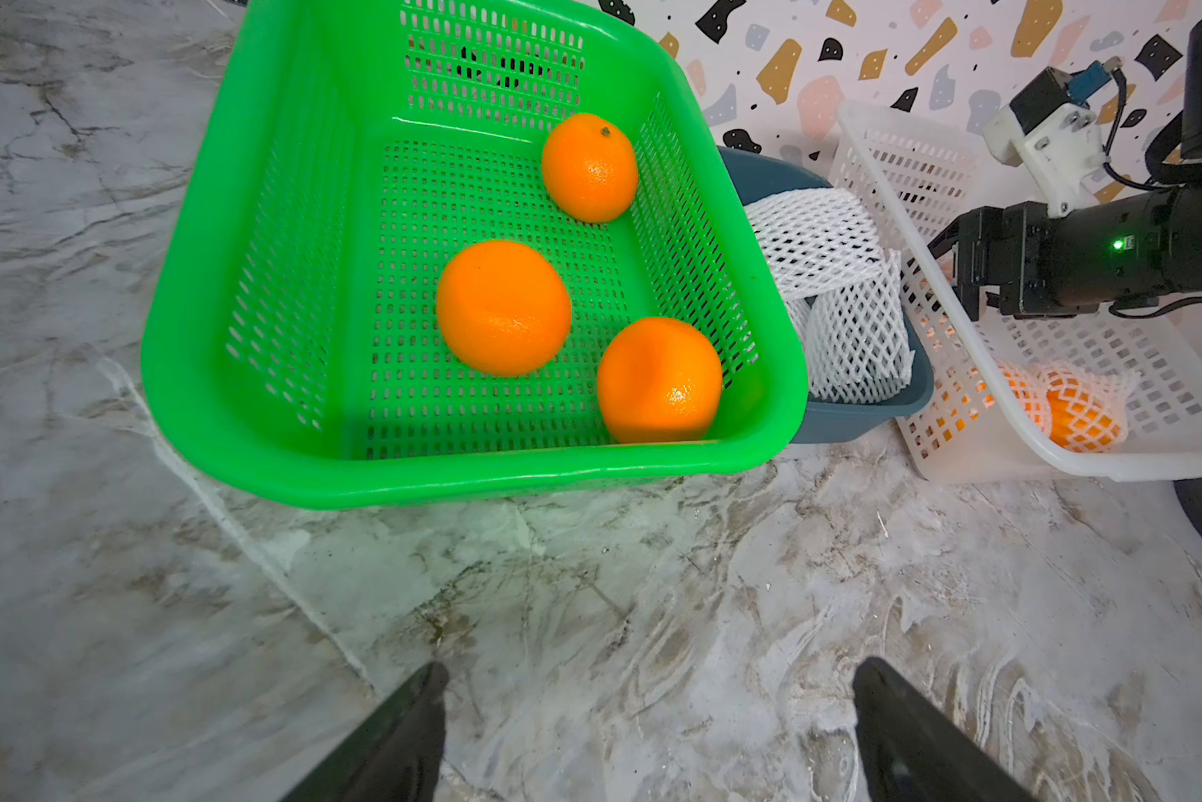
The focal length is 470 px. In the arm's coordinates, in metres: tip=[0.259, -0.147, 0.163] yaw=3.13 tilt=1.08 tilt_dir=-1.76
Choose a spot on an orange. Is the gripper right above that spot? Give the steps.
Orange: at (504, 303)
Where the gripper would land: (542, 720)
Gap right in the image ~ -0.050 m
Gap up in the image ~ 0.173 m
Image right, in the arm's axes = (cos(yaw), sin(yaw)) = (cos(3.13), sin(3.13)) = (-1.000, 0.012)
Image up, in the arm's axes = (-sin(yaw), cos(yaw)) = (-0.012, -1.000)
Move = gap right * image right + gap up * image up = -0.050 * (-1.000, 0.012) + 0.173 * (-0.012, -1.000) = (0.048, -0.174) m
Target = tip + move = (0.259, -0.147) + (0.048, -0.174) = (0.307, -0.321) m
Distance to move = sqrt(0.048**2 + (-0.174)**2) = 0.180 m
Lined up (within 0.02 m)? 0.180 >= 0.02, so no
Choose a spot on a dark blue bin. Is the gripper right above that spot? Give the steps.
Dark blue bin: at (834, 431)
Where the gripper would land: (542, 720)
Gap right in the image ~ 0.162 m
Gap up in the image ~ 0.150 m
Image right, in the arm's axes = (cos(yaw), sin(yaw)) = (cos(3.13), sin(3.13)) = (-1.000, 0.012)
Image up, in the arm's axes = (-sin(yaw), cos(yaw)) = (-0.012, -1.000)
Move = gap right * image right + gap up * image up = 0.162 * (-1.000, 0.012) + 0.150 * (-0.012, -1.000) = (-0.164, -0.148) m
Target = tip + move = (0.259, -0.147) + (-0.164, -0.148) = (0.095, -0.295) m
Distance to move = sqrt((-0.164)**2 + (-0.148)**2) = 0.221 m
Lined up (within 0.02 m)? 0.221 >= 0.02, so no
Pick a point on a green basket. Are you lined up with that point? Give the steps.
Green basket: at (393, 96)
Where the gripper would land: (542, 720)
Gap right in the image ~ -0.160 m
Gap up in the image ~ 0.369 m
Image right, in the arm's axes = (cos(yaw), sin(yaw)) = (cos(3.13), sin(3.13)) = (-1.000, 0.012)
Image up, in the arm's axes = (-sin(yaw), cos(yaw)) = (-0.012, -1.000)
Move = gap right * image right + gap up * image up = -0.160 * (-1.000, 0.012) + 0.369 * (-0.012, -1.000) = (0.156, -0.371) m
Target = tip + move = (0.259, -0.147) + (0.156, -0.371) = (0.415, -0.518) m
Distance to move = sqrt(0.156**2 + (-0.371)**2) = 0.402 m
Lined up (within 0.02 m)? 0.402 >= 0.02, so no
